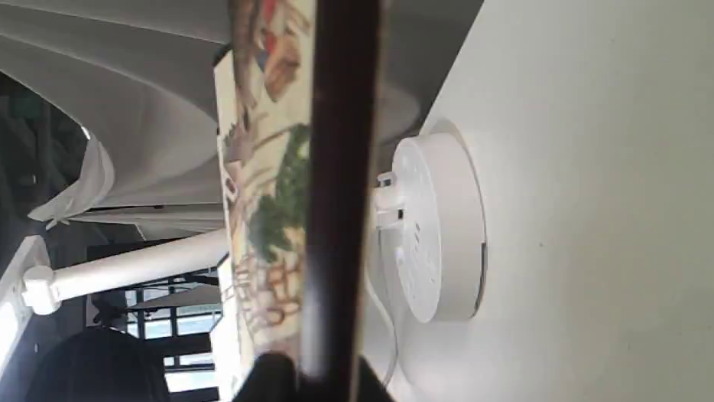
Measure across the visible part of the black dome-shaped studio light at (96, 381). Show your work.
True span ≈ 63.9 cm
Endpoints: (29, 391), (163, 373)
Span in pixels = √((163 − 29)² + (391 − 373)²) = 135 px
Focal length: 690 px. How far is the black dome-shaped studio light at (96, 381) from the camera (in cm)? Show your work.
Depth = focal length × true span ÷ span in pixels = 690 × 63.9 ÷ 135 = 326.6 cm
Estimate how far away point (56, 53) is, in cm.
172.2
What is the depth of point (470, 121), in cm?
46.7
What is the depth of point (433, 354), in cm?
62.9
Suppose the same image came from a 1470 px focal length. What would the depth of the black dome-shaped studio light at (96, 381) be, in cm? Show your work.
Depth = focal length × true span ÷ span in pixels = 1470 × 63.9 ÷ 135 = 695.8 cm
